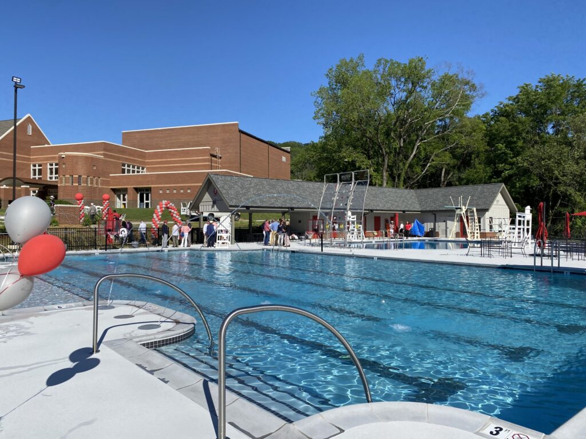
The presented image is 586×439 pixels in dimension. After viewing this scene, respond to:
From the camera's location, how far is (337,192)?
97.1 ft

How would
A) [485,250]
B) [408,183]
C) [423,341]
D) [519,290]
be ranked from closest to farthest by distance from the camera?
[423,341]
[519,290]
[485,250]
[408,183]

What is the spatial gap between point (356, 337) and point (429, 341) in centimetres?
129

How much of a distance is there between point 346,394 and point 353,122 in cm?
4929

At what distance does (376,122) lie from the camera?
5362 cm

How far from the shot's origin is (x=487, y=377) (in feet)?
20.1

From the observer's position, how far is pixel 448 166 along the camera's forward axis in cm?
6044

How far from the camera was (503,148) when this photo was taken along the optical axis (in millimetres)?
48781

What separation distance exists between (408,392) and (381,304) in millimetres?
5384

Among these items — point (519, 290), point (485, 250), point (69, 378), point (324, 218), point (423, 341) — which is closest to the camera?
point (69, 378)

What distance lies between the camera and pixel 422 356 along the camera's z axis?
698 centimetres

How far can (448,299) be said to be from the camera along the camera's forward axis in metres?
11.3

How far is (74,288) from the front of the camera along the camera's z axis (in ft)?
43.0

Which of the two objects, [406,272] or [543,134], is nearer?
[406,272]

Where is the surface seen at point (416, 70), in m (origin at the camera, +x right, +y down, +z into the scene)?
(14.42, -17.35, 50.44)

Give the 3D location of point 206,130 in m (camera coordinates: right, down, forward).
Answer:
(-14.04, -14.60, 70.69)

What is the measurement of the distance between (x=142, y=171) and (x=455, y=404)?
239 ft

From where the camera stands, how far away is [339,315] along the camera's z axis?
9734mm

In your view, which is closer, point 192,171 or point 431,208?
point 431,208

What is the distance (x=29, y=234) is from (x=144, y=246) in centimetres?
2432

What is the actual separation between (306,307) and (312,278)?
4.76m

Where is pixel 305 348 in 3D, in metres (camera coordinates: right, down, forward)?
(0.21, 2.21, 7.38)

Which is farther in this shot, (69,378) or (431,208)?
(431,208)
